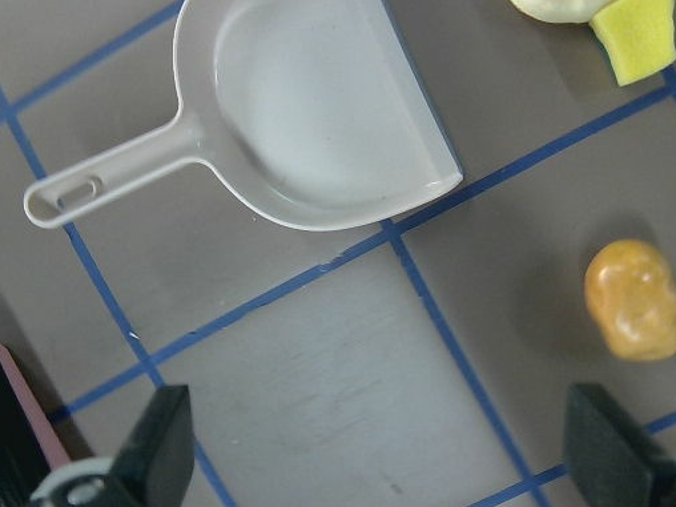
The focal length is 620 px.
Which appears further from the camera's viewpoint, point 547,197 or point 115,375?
point 115,375

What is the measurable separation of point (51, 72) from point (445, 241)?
0.350m

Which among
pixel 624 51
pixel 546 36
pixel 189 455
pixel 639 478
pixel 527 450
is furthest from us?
pixel 527 450

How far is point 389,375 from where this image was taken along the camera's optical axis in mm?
511

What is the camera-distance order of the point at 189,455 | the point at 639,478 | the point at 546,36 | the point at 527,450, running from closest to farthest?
the point at 639,478 → the point at 189,455 → the point at 546,36 → the point at 527,450

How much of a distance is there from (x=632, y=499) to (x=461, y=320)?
39.1 centimetres

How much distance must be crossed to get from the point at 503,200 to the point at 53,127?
37.1cm

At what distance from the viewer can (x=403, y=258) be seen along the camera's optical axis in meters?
0.499

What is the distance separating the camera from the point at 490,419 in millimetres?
507

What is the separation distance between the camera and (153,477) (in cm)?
11.3

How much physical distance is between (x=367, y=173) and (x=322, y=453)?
0.775 feet

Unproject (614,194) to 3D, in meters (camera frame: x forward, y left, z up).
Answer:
(0.477, -0.211, 0.045)

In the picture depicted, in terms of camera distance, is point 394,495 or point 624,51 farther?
point 394,495

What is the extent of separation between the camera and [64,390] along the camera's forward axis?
0.541 m

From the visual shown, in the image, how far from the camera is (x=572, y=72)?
1.542 feet

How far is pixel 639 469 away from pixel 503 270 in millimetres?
390

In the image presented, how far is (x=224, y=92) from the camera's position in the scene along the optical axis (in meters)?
0.493

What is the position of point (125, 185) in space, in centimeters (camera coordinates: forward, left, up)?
(43.3, 14.8, 4.7)

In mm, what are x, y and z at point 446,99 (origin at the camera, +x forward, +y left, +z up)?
(481, -84, 119)

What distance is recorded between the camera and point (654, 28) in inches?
17.01

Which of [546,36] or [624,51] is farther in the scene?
[546,36]

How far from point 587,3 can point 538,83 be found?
0.063 m

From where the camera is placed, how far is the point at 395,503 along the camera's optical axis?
52.4 cm
